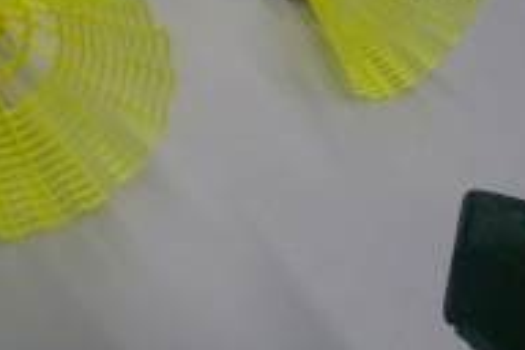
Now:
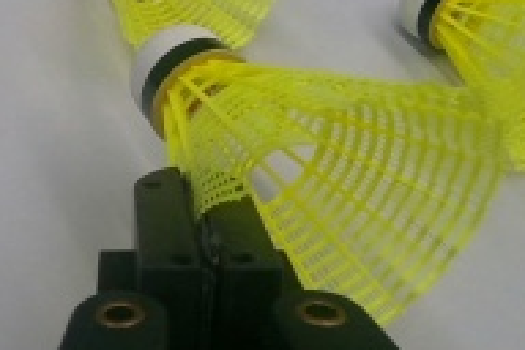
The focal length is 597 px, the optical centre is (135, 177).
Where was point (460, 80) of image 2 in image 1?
[315, 20]
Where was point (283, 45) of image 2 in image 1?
out of view
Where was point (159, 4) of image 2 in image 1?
out of view
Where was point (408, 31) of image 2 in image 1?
out of view
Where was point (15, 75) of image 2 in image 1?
out of view
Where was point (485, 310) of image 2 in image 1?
[323, 205]
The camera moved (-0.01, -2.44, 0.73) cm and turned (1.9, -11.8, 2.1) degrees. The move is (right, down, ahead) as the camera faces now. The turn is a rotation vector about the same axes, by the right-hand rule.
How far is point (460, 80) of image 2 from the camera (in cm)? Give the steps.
Match in image 1: (315, 20)
Lens distortion: small
Without the rotation = (315, 20) rotated by (-1.9, 11.8, -2.1) degrees = (452, 19)
Shift in y = 19 − 80 = -61 px
Pixels from centre = 19 − 177 = -158 px
Depth = (focal length × move down − pixels from centre × move ahead) ÷ shift = (597 × (-2.44) − (-158) × 0.73) ÷ (-61) = (-1456.68 − (-115.34)) ÷ (-61) = -1341.34 ÷ (-61) = 22.0 cm
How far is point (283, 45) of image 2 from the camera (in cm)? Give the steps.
Match in image 1: out of view, so can't triangulate
Estimated depth ≈ 21.9 cm
